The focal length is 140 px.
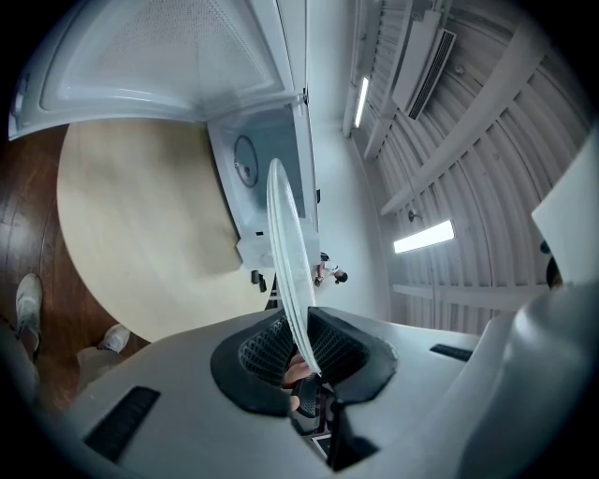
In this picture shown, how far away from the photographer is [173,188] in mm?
198

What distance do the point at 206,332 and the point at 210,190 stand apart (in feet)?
1.117

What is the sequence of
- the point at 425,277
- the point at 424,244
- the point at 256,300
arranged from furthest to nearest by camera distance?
the point at 425,277 → the point at 424,244 → the point at 256,300

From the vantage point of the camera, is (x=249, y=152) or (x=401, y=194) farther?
(x=401, y=194)

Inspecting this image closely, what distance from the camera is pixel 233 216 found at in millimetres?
378

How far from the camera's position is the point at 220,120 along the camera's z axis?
0.245m

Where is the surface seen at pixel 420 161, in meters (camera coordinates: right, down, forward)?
(2.094, -1.356, 1.830)

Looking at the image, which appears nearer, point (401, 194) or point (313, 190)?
point (313, 190)

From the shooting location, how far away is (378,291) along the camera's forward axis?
2706 millimetres

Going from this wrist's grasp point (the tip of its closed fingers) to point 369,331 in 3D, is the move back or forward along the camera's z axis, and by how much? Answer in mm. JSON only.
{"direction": "back", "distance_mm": 43}

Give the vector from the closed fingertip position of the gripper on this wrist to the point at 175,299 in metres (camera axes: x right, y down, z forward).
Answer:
(-0.222, 0.051, 0.077)

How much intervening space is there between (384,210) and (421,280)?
65.09 inches

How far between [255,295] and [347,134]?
4712 millimetres

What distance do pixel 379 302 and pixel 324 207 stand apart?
244.1cm

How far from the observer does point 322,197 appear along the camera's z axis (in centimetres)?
320.8

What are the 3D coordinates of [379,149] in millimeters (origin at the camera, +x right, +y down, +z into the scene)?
(2029, -2304, 2981)

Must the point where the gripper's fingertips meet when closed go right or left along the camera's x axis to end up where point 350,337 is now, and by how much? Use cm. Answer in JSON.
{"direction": "right", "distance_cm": 1.9}

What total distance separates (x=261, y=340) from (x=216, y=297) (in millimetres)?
302

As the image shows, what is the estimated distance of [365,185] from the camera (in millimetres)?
3201

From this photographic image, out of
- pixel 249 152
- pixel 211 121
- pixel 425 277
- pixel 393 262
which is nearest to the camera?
pixel 211 121

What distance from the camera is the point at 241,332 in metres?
0.070

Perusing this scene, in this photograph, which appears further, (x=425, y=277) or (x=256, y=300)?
(x=425, y=277)

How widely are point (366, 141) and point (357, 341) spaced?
4.812 meters

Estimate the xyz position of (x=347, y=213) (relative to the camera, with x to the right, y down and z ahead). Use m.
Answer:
(1.082, -0.580, 3.096)

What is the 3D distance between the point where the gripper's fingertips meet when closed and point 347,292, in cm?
302.3

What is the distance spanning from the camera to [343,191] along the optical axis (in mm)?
3210

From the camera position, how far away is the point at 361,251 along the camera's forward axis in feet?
9.550
